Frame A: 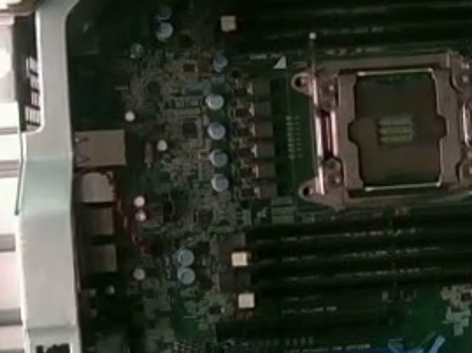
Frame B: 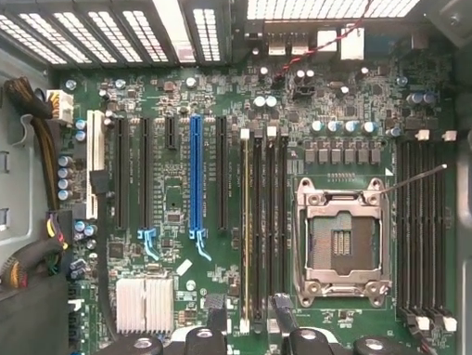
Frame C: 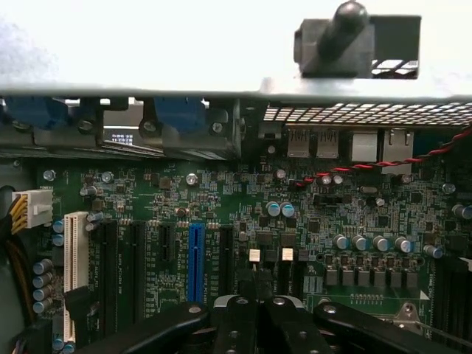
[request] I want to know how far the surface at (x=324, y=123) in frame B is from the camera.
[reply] ~29.9 centimeters
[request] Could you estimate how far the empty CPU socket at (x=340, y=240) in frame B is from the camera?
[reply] ~29.4 centimeters
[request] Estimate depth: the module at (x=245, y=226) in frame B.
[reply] ~29.4 centimeters
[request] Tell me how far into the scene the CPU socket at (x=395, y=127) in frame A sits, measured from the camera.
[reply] ~36.0 centimeters
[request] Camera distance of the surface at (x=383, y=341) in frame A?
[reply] ~36.7 centimeters
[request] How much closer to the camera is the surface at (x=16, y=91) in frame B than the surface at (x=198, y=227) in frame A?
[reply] 12.3 centimeters
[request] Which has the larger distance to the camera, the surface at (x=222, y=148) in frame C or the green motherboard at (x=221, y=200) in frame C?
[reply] the green motherboard at (x=221, y=200) in frame C
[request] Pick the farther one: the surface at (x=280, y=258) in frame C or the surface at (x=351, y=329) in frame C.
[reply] the surface at (x=280, y=258) in frame C
